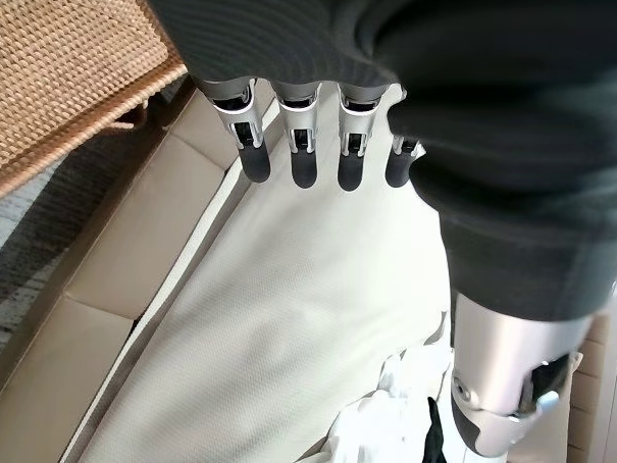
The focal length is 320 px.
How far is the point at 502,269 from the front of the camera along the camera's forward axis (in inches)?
2.40

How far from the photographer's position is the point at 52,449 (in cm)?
35.8

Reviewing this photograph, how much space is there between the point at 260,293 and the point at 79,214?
0.385m

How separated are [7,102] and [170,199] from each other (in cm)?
20.4

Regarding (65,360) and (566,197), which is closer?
(566,197)

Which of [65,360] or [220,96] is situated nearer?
[220,96]

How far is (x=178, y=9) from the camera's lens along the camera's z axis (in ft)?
0.238

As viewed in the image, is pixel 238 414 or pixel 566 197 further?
pixel 238 414

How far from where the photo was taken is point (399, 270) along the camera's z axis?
1.488 feet

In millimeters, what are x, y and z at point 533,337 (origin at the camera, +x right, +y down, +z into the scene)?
(47, 22, 66)

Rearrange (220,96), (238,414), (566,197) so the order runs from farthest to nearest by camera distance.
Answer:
(238,414) > (220,96) > (566,197)

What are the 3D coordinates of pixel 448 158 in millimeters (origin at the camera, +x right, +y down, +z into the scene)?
(26, -14, 61)

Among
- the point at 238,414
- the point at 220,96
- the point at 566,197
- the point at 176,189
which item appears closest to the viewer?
the point at 566,197

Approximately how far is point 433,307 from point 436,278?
48mm

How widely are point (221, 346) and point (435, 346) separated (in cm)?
35.4

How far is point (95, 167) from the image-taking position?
57.4cm

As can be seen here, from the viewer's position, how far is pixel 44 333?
368 millimetres

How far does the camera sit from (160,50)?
19.54 inches

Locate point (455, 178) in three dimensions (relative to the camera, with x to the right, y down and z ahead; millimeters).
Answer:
(28, -10, 62)

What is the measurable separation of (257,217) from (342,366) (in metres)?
0.217

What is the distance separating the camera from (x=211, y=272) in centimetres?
40.6

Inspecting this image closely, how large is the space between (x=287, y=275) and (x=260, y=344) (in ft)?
0.270

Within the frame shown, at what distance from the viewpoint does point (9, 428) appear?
1.124 ft
